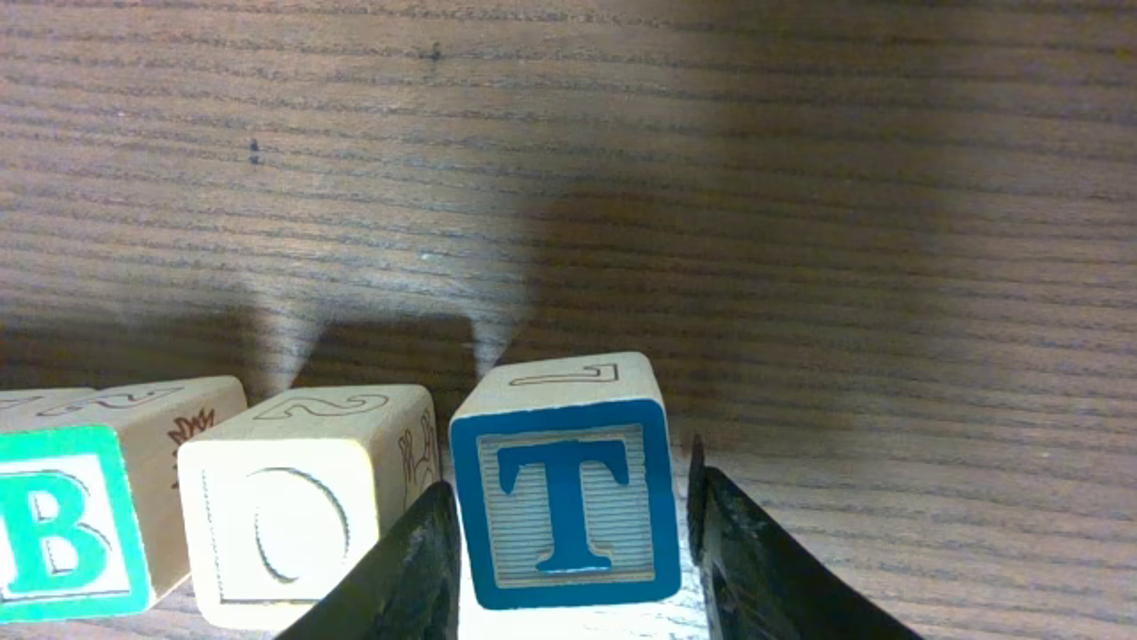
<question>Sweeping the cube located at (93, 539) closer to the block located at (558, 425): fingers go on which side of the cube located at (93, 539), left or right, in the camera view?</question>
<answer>left</answer>
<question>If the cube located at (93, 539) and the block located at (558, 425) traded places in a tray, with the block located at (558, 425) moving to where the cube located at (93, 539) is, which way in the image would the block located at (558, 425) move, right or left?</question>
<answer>left</answer>
